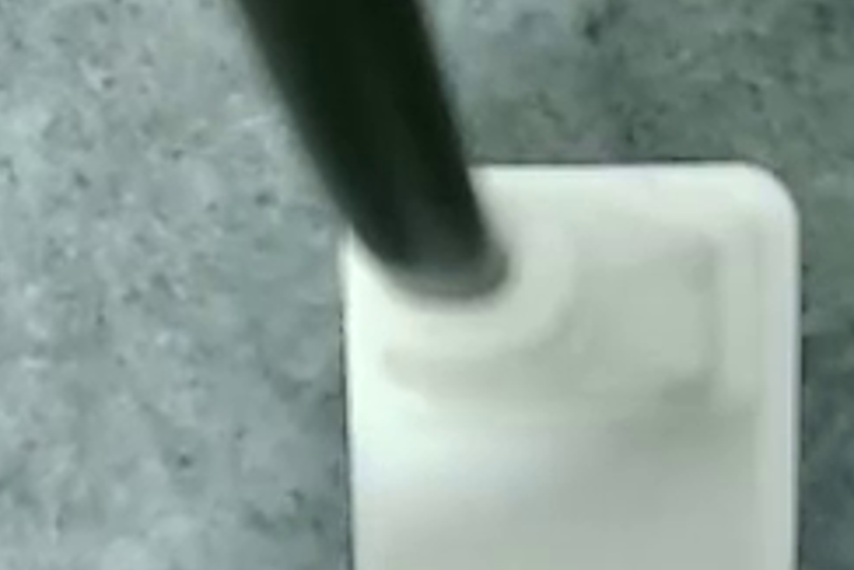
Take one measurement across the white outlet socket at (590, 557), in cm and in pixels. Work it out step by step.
True span ~ 2.9 cm
Opposite edges: (355, 557), (796, 557)
Span in the image = 796 - 355 = 441 px
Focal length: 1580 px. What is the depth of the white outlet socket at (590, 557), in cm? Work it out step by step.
Depth = focal length * true span / span in the image = 1580 * 2.9 / 441 = 10.4 cm
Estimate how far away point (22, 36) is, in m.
0.141
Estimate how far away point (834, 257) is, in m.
0.131
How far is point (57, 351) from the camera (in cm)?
14.2
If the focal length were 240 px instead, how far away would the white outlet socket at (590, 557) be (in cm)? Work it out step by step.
Depth = focal length * true span / span in the image = 240 * 2.9 / 441 = 1.6 cm
